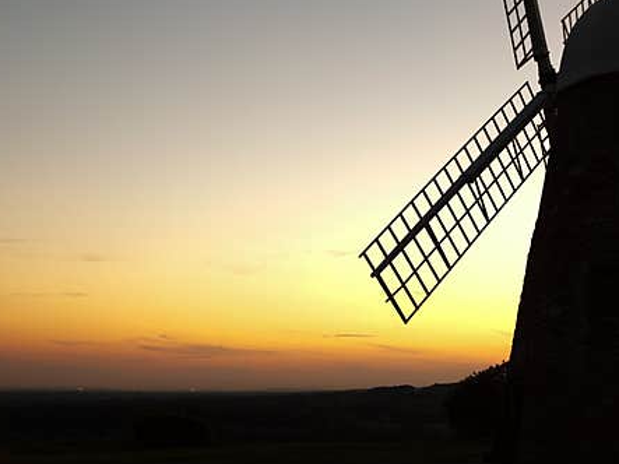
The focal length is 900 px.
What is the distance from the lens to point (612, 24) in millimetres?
19153

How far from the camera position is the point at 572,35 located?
2023 centimetres

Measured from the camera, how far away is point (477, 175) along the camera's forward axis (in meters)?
21.7

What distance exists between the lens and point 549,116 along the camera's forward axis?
73.6ft

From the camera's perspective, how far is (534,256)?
64.8ft

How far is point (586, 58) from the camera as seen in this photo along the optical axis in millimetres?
19402

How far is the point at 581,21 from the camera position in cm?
2004

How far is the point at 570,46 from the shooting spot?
20.1m
